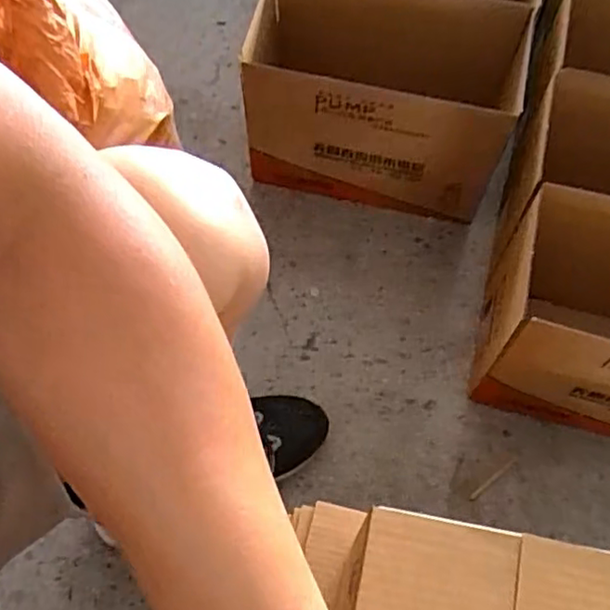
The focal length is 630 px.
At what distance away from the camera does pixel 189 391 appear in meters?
0.244

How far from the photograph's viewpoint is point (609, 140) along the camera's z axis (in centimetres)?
81.4

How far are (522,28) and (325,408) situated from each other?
571 millimetres

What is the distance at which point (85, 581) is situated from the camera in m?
0.697

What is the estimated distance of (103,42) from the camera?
0.851m

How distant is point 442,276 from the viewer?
91.5cm

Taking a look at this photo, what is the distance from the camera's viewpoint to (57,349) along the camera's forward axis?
0.770 feet

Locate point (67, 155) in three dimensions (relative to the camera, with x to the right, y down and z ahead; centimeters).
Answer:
(-8.6, -5.2, 23.8)

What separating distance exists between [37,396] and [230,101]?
0.895 meters

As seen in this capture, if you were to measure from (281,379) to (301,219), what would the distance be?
247 mm

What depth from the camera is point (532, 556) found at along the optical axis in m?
0.347

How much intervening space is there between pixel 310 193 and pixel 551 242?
35.5 centimetres

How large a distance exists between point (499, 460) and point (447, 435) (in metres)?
0.072

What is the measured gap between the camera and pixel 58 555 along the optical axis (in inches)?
28.04

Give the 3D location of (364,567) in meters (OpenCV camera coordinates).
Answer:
(0.034, 0.154, 0.348)

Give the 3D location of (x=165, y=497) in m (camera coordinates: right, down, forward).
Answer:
(-0.053, 0.075, 0.235)

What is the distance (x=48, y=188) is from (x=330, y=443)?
60.7 cm

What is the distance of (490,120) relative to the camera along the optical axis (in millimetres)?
769
